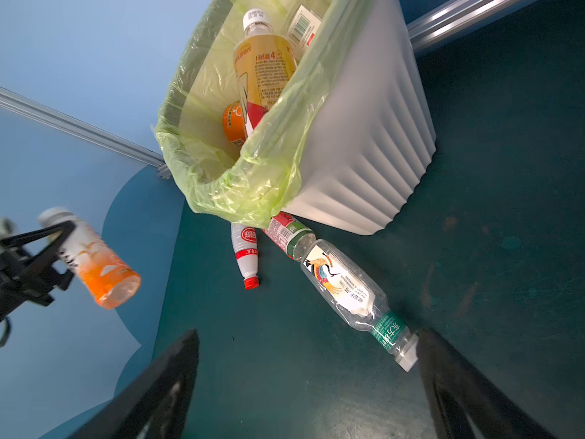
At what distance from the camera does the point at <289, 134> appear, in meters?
About 0.161 m.
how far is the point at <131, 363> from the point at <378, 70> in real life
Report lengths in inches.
About 38.2 in.
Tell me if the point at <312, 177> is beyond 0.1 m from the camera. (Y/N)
Y.
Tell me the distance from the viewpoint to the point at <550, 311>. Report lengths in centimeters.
About 25.7 cm.
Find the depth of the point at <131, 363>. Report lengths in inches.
About 31.5 in.
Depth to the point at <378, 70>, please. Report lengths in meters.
About 0.188 m.
